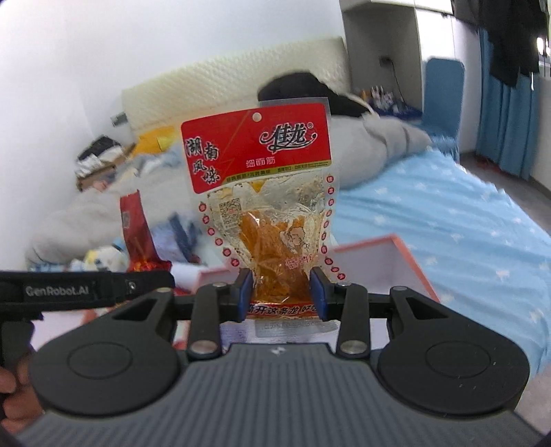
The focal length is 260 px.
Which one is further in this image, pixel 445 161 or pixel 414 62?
pixel 414 62

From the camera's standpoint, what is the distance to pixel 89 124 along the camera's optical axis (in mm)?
1736

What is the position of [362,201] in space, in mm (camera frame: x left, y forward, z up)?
(-219, 661, 29)

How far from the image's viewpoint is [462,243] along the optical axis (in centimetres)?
45.2

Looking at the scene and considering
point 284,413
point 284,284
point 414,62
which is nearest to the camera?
point 284,413

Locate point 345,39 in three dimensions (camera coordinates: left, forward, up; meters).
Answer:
(-0.517, 1.634, 1.373)

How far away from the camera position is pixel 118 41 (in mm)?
1424

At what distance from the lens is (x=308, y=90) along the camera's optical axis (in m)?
1.079

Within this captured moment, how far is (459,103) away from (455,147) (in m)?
0.292

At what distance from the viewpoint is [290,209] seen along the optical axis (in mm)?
139

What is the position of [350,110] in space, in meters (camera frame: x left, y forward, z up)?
(-0.319, 1.073, 0.467)

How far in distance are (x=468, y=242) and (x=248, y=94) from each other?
1757mm

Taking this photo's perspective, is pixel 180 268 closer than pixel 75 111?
Yes

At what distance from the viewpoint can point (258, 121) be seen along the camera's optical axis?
0.443 ft

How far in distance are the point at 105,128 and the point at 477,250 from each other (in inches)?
100.30

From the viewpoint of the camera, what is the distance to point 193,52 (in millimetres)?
1613

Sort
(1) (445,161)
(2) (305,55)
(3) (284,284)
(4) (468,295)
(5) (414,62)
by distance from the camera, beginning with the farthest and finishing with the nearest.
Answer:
1. (2) (305,55)
2. (5) (414,62)
3. (1) (445,161)
4. (4) (468,295)
5. (3) (284,284)

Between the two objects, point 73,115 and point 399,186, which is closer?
point 399,186

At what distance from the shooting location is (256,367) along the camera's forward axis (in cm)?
4.9

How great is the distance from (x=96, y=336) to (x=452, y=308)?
47.5 centimetres

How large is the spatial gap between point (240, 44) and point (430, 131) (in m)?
1.520

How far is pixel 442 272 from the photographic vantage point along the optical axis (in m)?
0.412

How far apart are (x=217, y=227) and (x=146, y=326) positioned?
0.264 feet
